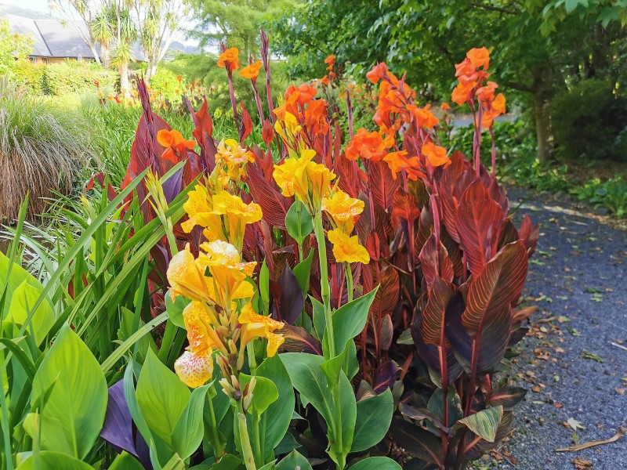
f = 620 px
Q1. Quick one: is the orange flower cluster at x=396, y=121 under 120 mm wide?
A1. No.

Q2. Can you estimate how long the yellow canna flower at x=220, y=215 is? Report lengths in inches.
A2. close to 5.6 in

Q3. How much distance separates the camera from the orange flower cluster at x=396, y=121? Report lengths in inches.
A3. Maybe 54.5 in.

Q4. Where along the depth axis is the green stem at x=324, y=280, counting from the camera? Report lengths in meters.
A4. About 1.144 m from the camera.

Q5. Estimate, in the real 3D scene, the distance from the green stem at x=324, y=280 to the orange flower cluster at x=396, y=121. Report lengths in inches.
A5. That's roughly 17.7 in.

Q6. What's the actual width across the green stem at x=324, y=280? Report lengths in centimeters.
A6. It measures about 1.4 cm.

